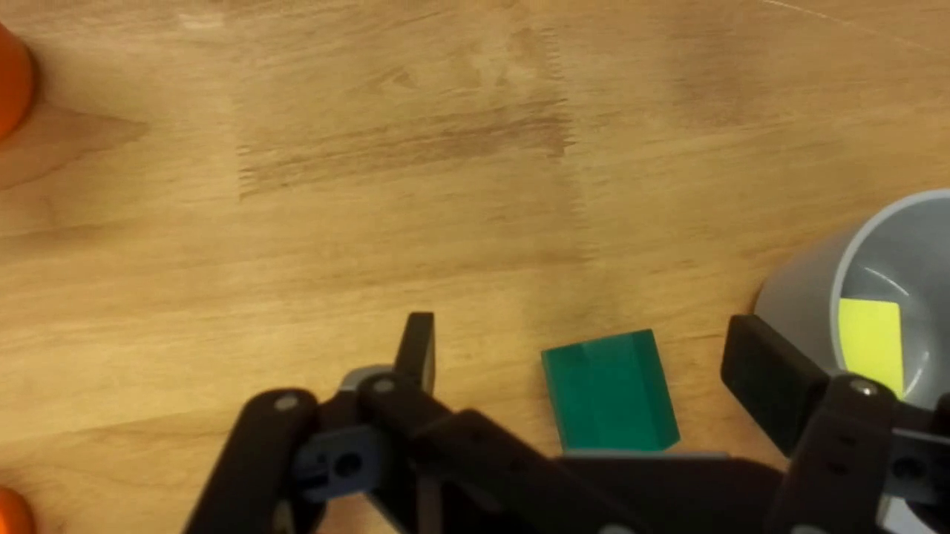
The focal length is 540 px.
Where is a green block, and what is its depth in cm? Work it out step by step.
Pixel: (608, 391)
Endpoints: (554, 410), (667, 387)
Span in pixels = √((667 − 554)² + (410 − 387)²) = 115 px
Physical span ≈ 3.7 cm
Depth = focal length × physical span / span in pixels = 540 × 3.7 / 115 = 17.4 cm
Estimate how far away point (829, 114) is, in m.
0.231
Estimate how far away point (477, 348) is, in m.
0.209
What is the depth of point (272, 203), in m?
0.214
